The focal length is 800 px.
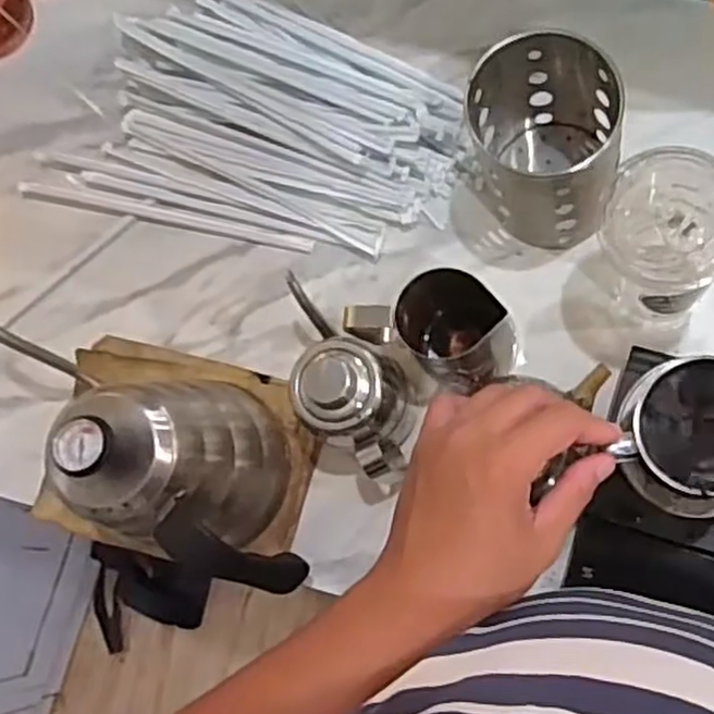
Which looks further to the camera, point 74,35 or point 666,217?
point 74,35

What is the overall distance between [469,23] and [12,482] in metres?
0.520

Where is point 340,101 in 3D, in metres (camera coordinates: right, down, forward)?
(-0.005, -0.193, 0.652)

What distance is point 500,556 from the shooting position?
0.369m

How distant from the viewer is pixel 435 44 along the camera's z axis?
2.239 ft

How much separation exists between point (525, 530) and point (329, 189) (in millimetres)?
369

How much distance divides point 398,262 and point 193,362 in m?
0.182

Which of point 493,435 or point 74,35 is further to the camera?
point 74,35

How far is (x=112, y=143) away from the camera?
2.415ft

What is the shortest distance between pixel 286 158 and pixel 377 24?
0.461ft

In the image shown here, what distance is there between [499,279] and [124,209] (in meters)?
0.317

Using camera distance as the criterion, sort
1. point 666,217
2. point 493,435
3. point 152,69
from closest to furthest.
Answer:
1. point 493,435
2. point 666,217
3. point 152,69

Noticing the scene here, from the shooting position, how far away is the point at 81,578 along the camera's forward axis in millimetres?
1500

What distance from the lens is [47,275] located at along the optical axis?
28.69 inches

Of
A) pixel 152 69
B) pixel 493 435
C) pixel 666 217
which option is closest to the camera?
pixel 493 435

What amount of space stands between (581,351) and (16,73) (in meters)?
0.541

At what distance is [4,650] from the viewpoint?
136.6 centimetres

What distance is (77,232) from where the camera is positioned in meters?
0.728

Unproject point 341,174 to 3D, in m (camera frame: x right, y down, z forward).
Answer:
(-0.005, -0.138, 0.652)

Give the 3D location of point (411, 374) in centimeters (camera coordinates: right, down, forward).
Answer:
(4.6, 1.6, 60.3)

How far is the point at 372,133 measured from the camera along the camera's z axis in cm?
63.1

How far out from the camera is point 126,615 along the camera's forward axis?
1.567m
